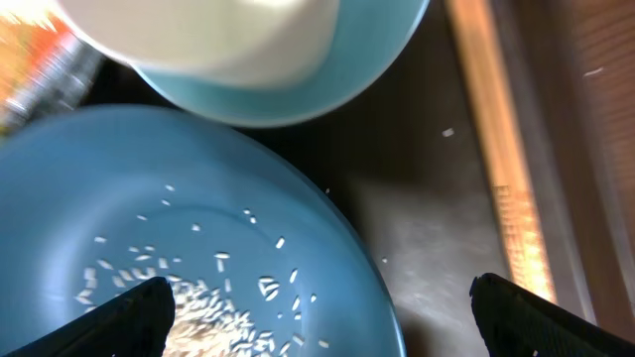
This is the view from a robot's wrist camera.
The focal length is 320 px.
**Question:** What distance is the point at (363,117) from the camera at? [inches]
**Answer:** Roughly 6.0 inches from the viewpoint.

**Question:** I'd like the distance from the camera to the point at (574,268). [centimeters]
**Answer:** 14.4 centimeters from the camera.

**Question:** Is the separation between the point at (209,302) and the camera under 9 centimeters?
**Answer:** No

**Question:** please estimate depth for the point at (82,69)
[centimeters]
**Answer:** Close to 14.1 centimeters.

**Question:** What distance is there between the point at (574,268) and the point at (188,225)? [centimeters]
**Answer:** Best guess: 18.3 centimeters.

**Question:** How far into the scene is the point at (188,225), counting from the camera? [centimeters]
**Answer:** It's about 16.0 centimeters away.

